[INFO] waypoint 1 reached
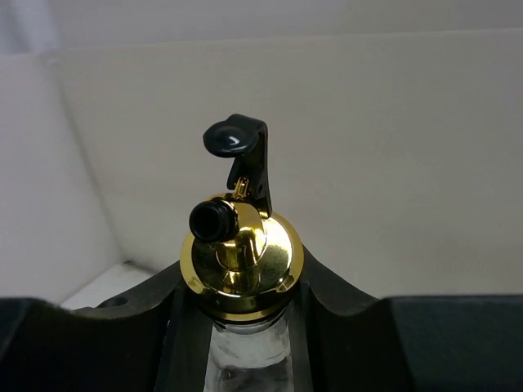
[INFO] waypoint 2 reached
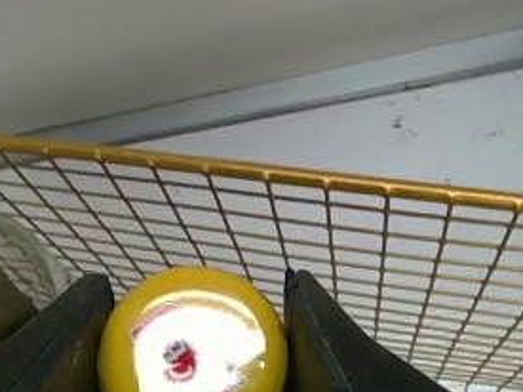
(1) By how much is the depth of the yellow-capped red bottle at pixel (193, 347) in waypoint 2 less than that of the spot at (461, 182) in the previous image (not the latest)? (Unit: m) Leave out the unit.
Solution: 0.309
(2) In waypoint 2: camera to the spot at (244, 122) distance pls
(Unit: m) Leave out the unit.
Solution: 0.450
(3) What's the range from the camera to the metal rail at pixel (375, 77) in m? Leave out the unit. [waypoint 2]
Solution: 0.456
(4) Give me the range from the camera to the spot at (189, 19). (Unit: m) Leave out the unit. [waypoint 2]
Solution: 0.410
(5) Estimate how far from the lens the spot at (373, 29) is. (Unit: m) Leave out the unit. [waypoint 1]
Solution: 0.431
